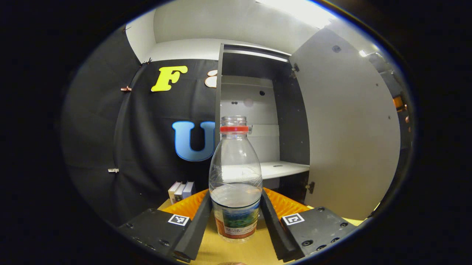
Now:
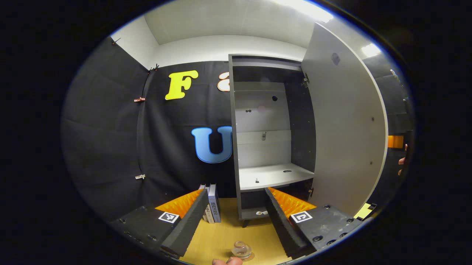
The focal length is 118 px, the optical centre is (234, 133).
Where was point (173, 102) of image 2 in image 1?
[158, 94]
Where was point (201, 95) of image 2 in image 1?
[188, 90]
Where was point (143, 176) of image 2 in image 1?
[117, 170]
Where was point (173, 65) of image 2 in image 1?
[165, 60]
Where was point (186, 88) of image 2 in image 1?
[173, 81]
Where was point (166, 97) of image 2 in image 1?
[152, 88]
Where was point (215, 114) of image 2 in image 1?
[199, 109]
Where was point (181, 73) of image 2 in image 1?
[171, 68]
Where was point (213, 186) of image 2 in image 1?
[190, 184]
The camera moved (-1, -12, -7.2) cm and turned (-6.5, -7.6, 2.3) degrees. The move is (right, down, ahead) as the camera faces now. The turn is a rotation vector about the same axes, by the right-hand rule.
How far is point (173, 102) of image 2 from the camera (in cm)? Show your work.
Same point in image 1: (158, 94)
Lens distortion: too large to triangulate
Depth: about 81.6 cm
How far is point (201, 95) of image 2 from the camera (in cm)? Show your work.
Same point in image 1: (188, 90)
Lens distortion: too large to triangulate
Depth: about 85.5 cm
